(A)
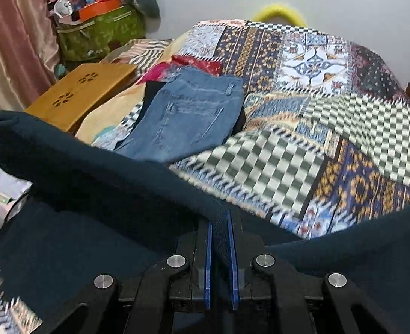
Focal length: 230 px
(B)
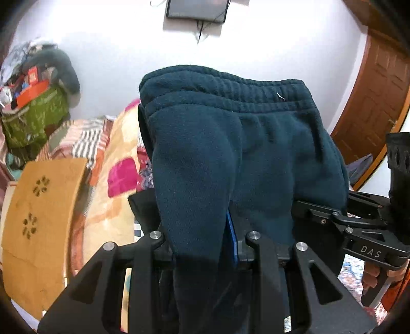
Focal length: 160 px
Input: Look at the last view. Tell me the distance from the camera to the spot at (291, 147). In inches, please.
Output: Roughly 5.4 inches from the viewpoint.
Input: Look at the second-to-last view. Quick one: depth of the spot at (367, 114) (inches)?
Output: 15.6 inches.
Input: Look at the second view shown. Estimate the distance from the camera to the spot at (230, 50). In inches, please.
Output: It's 37.9 inches away.
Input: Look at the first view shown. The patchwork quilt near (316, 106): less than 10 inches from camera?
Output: No
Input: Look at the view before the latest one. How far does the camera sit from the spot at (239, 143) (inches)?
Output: Its depth is about 12.7 inches.
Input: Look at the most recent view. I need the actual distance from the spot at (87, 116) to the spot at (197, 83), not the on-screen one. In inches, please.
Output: Close to 57.6 inches.
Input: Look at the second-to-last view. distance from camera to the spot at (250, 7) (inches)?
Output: Close to 46.2 inches.
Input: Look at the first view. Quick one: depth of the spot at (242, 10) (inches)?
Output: 47.5 inches, roughly.
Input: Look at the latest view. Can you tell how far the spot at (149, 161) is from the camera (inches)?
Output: 14.1 inches from the camera.
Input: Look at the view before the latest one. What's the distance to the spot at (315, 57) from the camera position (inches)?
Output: Close to 21.4 inches.
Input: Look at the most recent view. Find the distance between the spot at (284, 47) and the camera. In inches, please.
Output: Its depth is about 37.6 inches.
